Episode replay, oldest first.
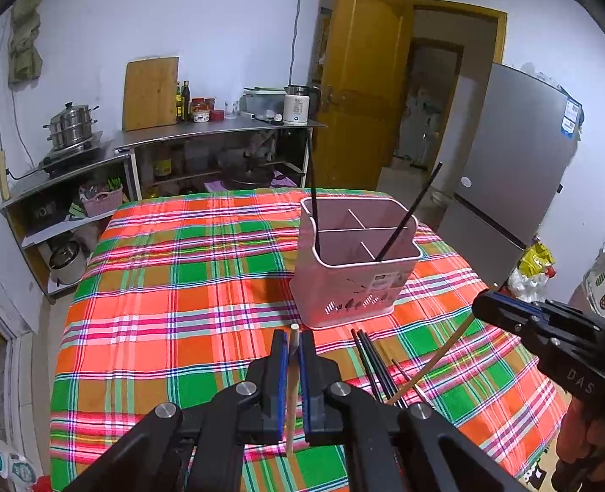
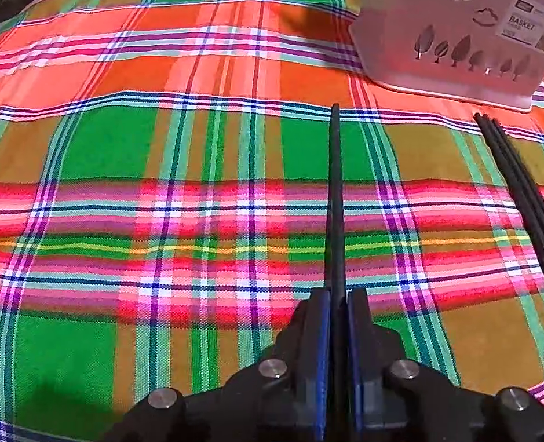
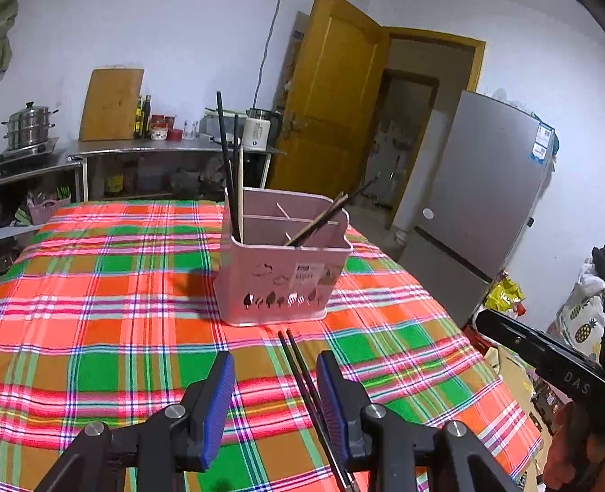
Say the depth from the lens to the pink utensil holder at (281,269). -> Approximately 12.0 inches.
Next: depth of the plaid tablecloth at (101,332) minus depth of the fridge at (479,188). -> Approximately -32.0 inches.
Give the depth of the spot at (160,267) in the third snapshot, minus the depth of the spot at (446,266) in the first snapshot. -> -4.8 inches.
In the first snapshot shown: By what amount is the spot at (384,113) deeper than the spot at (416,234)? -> Approximately 51.3 inches.
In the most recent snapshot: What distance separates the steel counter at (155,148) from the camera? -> Approximately 44.0 inches.
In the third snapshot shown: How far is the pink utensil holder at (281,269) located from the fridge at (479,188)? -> Approximately 45.2 inches.
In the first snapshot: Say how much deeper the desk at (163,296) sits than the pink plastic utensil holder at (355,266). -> Approximately 1.9 inches.
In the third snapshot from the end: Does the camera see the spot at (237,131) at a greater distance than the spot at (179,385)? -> Yep.
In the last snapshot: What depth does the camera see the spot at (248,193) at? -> Approximately 13.5 inches.
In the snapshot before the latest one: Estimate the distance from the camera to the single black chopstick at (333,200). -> Approximately 6.0 inches.
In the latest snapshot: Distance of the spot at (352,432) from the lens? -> Approximately 2.6 inches.
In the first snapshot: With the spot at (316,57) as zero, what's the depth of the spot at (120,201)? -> Approximately -22.6 inches.
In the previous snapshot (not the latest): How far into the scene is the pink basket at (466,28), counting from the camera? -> Approximately 6.7 inches.
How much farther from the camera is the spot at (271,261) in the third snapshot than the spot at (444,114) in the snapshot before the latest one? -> 3.8 inches.
